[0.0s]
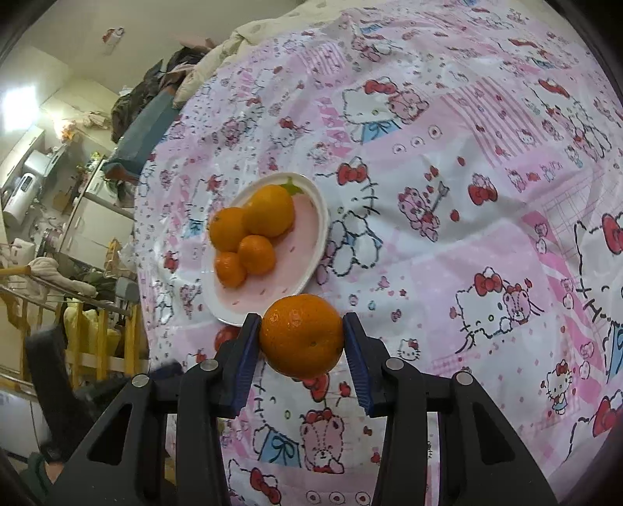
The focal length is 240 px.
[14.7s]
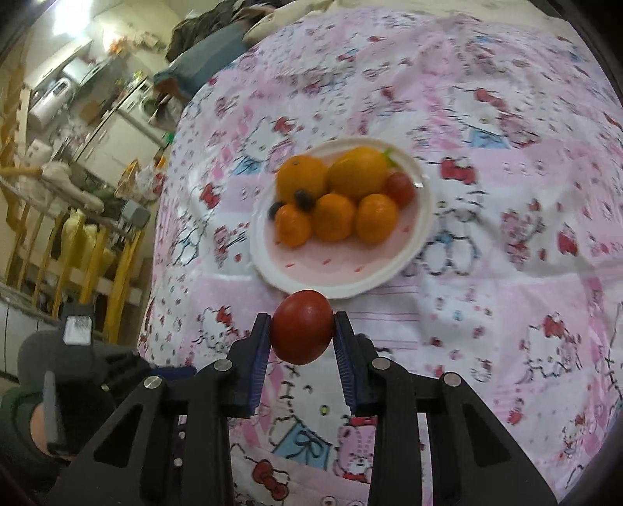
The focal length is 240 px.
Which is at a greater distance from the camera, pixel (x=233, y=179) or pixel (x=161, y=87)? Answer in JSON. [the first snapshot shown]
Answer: {"value": "pixel (x=161, y=87)"}
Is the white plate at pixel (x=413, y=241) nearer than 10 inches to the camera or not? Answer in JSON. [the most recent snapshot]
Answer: {"value": true}
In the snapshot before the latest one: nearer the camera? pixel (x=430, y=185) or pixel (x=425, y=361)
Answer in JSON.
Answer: {"value": "pixel (x=425, y=361)"}
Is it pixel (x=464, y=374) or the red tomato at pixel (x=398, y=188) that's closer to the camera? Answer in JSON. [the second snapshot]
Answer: {"value": "pixel (x=464, y=374)"}
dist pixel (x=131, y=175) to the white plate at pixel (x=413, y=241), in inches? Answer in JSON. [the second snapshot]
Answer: {"value_in": 85.8}
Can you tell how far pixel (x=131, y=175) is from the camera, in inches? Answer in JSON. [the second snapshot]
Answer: {"value_in": 61.6}
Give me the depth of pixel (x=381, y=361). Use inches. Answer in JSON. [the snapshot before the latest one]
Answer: {"value_in": 3.2}
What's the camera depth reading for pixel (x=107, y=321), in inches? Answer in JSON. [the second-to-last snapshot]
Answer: {"value_in": 46.3}
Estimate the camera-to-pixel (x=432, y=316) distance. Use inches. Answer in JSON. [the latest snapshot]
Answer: {"value_in": 6.4}
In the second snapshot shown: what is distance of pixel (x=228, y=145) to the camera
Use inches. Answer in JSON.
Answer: {"value_in": 14.3}
